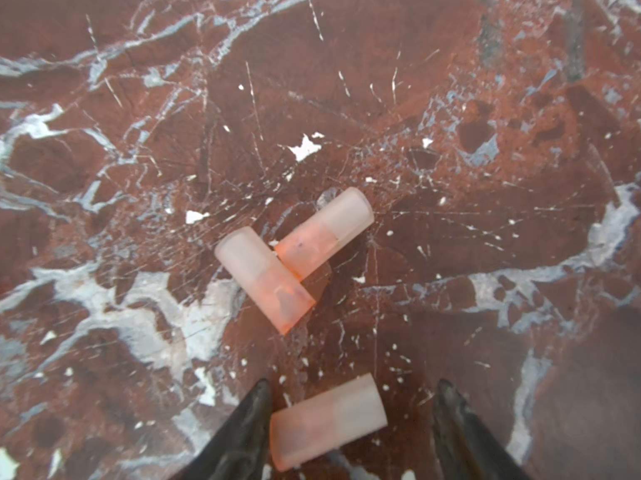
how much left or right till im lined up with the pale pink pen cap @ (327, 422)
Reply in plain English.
Just about 0.6 cm to the left.
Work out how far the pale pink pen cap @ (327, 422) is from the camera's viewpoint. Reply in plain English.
I'd say 9.5 cm.
